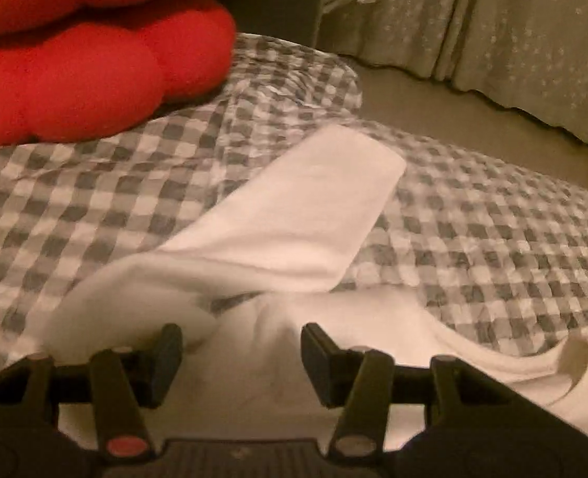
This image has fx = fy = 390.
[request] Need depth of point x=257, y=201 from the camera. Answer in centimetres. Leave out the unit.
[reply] 25.7
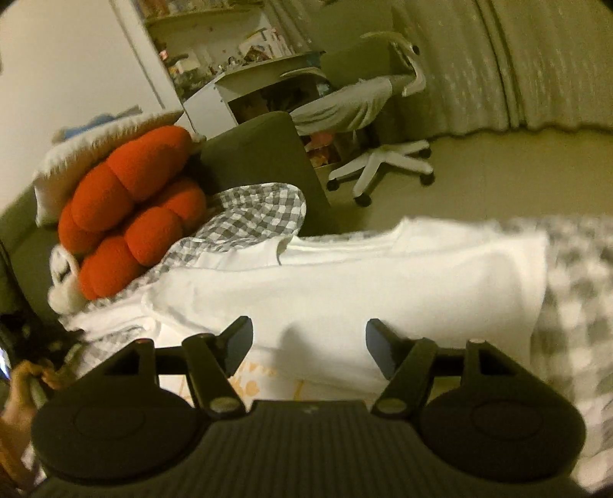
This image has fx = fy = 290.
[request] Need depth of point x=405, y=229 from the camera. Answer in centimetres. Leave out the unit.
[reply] 22.1
